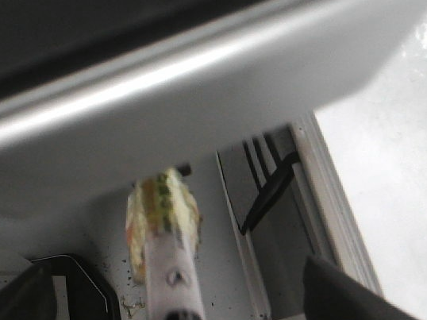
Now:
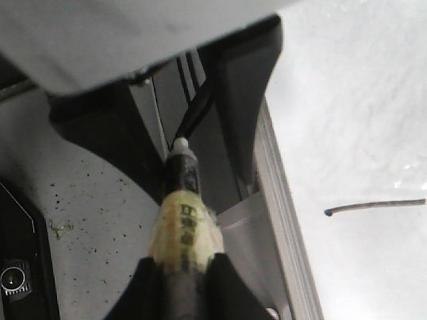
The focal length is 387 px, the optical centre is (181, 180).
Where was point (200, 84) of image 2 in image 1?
[270, 171]
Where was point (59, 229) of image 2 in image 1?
[131, 307]
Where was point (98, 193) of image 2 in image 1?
hidden
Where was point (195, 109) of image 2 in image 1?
[266, 195]
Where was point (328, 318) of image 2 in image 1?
out of view
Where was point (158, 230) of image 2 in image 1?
moved
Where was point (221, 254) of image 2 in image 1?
on the gripper
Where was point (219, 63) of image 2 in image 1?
moved
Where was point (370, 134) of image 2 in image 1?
out of view
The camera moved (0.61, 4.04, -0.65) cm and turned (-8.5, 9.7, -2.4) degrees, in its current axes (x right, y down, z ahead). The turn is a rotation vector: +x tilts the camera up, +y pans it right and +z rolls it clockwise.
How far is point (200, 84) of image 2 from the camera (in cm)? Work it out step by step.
Match in image 1: (270, 171)
Lens distortion: small
With the camera's turn undone = (270, 171) rotated by (8.5, -9.7, 2.4) degrees = (205, 116)
Parallax in y = 116 - 84 = 32 px
Pixels from centre = 116 - 180 = -64 px
Depth = (focal length × move down - pixels from centre × move ahead) / parallax = (387 × 4.04 - (-64) × (-0.65)) / 32 = (1563.48 - 41.6) / 32 = 1521.88 / 32 = 47.6 cm
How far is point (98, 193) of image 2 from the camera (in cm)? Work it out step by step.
Match in image 1: hidden, so can't triangulate
Depth ≈ 106.9 cm
